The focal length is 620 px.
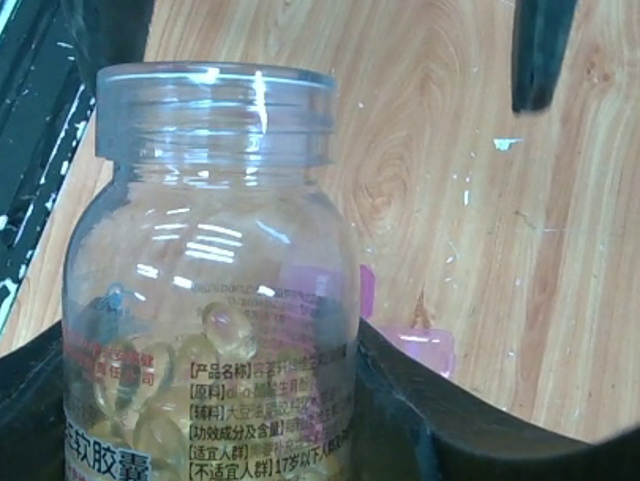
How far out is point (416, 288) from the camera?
34.0 cm

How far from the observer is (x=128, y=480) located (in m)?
0.084

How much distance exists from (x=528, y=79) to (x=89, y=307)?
7.6 centimetres

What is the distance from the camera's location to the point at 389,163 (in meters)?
0.353

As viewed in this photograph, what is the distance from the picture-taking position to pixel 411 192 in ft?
1.155

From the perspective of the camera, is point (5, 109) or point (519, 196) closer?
point (5, 109)

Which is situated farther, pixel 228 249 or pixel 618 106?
pixel 618 106

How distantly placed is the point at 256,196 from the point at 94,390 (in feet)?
0.120

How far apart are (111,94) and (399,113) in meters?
0.288

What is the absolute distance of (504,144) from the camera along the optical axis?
0.371 meters

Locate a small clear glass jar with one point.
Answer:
(203, 382)

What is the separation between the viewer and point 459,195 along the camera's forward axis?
35.8 cm

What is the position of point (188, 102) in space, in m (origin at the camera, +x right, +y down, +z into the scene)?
(-0.018, -0.019, 0.083)

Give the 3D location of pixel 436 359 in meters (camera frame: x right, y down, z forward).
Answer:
(0.060, 0.062, 0.330)

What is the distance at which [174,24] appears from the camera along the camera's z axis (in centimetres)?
34.1

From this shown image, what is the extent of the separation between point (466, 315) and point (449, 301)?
0.039ft

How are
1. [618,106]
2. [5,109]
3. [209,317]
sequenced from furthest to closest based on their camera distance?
[618,106] → [5,109] → [209,317]

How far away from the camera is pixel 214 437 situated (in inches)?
3.29
